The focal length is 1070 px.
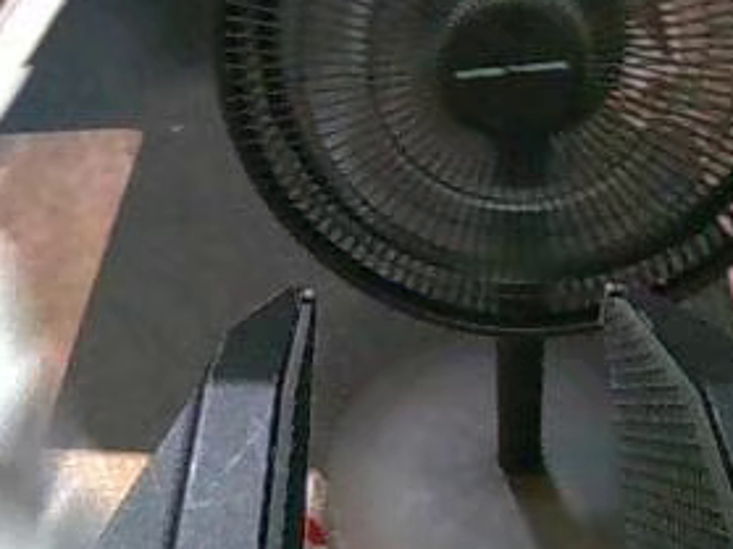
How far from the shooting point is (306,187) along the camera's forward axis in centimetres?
63.0

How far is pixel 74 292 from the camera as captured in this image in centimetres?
112.9

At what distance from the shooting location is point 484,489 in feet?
2.991

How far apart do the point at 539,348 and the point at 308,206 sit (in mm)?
275

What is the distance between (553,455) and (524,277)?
338 millimetres

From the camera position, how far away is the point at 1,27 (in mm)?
1484

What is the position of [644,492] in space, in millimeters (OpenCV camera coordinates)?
(25, 20, 100)

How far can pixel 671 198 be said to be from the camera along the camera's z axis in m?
0.593

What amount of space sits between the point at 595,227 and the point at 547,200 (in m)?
0.031

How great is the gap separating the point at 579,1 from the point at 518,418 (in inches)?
16.48

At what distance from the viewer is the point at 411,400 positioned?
978 mm

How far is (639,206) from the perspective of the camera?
600 millimetres

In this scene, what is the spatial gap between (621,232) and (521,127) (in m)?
0.085

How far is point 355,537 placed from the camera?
90.2 cm

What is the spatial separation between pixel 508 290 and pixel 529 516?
0.323 metres

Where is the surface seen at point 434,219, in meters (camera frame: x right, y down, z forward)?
(0.039, -0.034, 0.628)

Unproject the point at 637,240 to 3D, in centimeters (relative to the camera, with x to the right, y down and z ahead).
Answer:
(15.2, -2.0, 60.7)

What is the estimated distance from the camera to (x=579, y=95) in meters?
0.572
